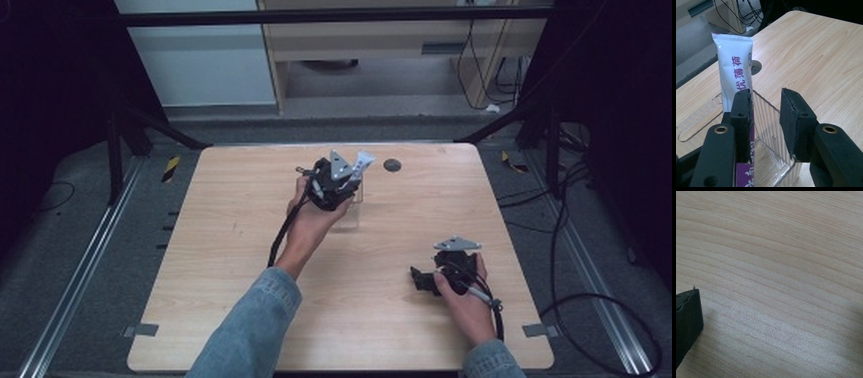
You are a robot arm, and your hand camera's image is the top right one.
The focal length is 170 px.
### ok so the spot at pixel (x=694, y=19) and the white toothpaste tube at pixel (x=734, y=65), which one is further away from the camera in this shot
The spot at pixel (x=694, y=19), by depth.

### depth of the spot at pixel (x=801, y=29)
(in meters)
Estimated at 0.429 m.

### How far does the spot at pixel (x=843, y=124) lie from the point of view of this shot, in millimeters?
Somewhere near 255 mm.

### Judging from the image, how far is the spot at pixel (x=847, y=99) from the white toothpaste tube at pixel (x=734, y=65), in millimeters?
Somewhere around 214 mm.

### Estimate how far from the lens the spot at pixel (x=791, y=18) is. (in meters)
Looks like 0.470 m.

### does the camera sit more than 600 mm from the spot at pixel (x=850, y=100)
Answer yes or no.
no

